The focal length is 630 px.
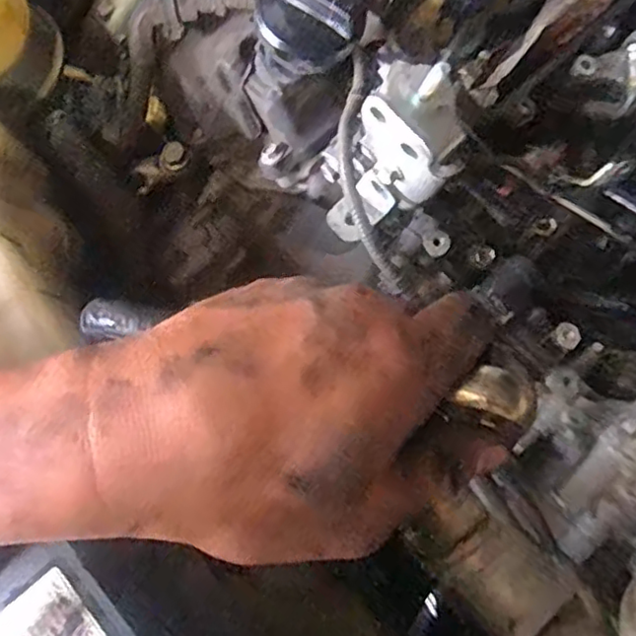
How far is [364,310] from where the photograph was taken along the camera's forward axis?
0.763 feet

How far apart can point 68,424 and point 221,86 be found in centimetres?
25.9

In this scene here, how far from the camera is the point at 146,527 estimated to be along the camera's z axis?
0.20 metres

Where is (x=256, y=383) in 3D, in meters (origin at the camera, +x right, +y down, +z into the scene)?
(-0.020, 0.019, 0.205)

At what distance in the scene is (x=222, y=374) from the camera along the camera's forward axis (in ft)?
0.67

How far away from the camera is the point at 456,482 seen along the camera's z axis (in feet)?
0.81

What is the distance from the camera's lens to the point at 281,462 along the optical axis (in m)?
0.20

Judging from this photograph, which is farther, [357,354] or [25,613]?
[25,613]

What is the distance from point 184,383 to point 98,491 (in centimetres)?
3.9

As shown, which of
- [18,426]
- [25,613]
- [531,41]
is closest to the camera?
[18,426]

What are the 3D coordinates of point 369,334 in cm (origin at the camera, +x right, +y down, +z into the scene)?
(1.7, 0.4, 22.7)

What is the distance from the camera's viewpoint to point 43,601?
0.30 m

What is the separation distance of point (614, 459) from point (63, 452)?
30.3 cm

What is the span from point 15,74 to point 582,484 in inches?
16.59

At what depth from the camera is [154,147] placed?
0.46 meters

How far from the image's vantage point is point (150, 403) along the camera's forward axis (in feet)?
0.66

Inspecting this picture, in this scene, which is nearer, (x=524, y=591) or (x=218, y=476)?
(x=218, y=476)

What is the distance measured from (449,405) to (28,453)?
0.14 meters

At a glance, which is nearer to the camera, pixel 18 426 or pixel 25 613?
pixel 18 426

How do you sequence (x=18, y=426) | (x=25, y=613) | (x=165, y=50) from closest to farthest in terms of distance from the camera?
(x=18, y=426) < (x=25, y=613) < (x=165, y=50)

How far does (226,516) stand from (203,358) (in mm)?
47

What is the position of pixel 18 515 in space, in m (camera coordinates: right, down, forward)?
(-0.090, 0.057, 0.195)

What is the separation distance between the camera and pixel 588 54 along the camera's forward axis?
0.47m
